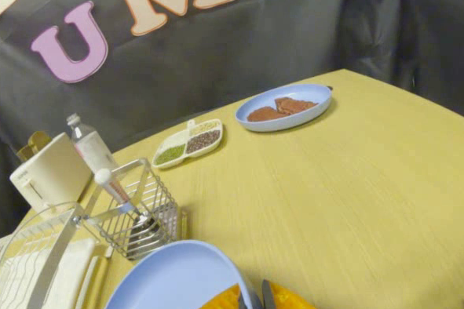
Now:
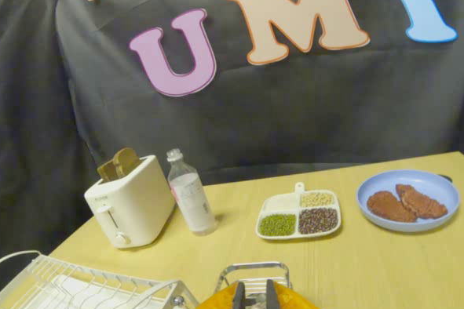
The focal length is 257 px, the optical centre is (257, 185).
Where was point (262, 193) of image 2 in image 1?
[161, 138]
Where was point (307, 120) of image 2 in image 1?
[193, 72]
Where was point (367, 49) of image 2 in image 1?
[240, 2]
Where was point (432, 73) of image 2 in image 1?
[303, 9]
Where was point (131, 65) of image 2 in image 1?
[35, 64]
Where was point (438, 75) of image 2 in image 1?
[309, 10]
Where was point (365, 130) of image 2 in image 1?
[248, 70]
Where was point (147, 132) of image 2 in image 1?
[56, 119]
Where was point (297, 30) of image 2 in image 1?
out of view
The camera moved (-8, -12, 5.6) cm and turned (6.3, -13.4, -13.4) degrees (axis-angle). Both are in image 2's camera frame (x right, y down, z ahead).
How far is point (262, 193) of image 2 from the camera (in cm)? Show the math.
In image 1: (161, 138)
Lens distortion: too large to triangulate
Estimated depth ≈ 60.9 cm
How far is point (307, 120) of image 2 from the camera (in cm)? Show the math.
In image 1: (193, 72)
Lens distortion: too large to triangulate
Estimated depth ≈ 71.0 cm
